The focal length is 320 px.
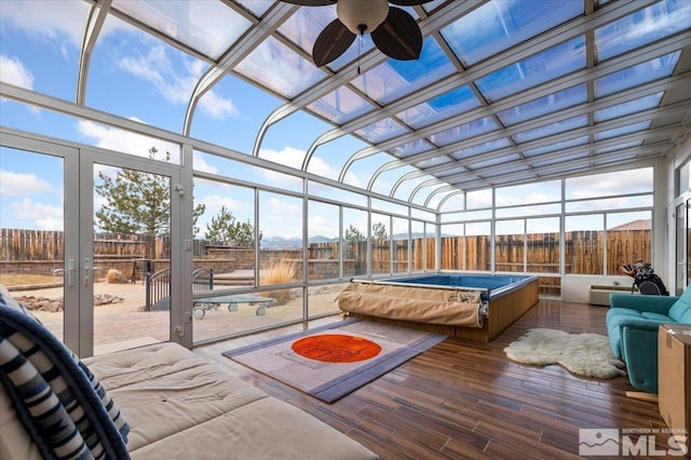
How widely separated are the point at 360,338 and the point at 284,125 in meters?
3.35

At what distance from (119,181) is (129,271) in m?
1.02

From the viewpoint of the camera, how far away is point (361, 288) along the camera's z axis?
555 centimetres

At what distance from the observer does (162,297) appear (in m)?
3.91

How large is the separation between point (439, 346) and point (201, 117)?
427 centimetres

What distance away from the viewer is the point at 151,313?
3848mm

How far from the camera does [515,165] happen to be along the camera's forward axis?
749cm

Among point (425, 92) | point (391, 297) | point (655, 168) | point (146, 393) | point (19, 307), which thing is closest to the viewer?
point (19, 307)

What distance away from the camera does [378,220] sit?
782 cm

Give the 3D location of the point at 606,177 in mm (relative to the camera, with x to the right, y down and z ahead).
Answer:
(6219, -1249, 7652)

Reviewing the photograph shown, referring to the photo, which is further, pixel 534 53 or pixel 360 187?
pixel 360 187

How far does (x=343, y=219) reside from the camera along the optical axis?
6.73 meters

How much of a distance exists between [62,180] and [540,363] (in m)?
5.20

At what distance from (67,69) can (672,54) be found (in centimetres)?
639

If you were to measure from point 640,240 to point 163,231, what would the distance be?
30.9 feet

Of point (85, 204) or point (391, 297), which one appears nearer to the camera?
point (85, 204)

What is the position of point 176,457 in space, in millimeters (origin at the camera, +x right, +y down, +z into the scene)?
(-605, 814, 1148)

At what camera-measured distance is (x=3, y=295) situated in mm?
790

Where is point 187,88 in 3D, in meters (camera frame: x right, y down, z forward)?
(-1.94, -1.74, 3.94)

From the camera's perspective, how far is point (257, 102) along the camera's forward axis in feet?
14.8

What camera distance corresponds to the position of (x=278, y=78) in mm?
3930

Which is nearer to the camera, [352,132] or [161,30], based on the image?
[161,30]

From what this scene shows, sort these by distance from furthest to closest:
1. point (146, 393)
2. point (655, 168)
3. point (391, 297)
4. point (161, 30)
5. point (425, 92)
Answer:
point (655, 168) > point (391, 297) > point (425, 92) > point (161, 30) > point (146, 393)
